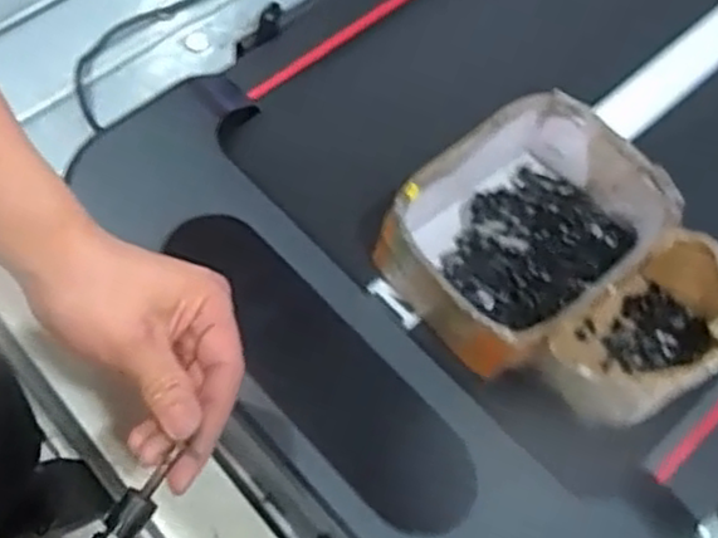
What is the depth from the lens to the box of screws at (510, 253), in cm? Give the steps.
Edges: (416, 318), (619, 134)
Real size across the line of sight ~ 19.4 cm
Apparent size = sqrt((619 - 416)**2 + (318 - 134)**2) = 274 px
Focal length ~ 860 px
Distance = focal length * real size / apparent size = 860 * 19.4 / 274 = 60.9 cm
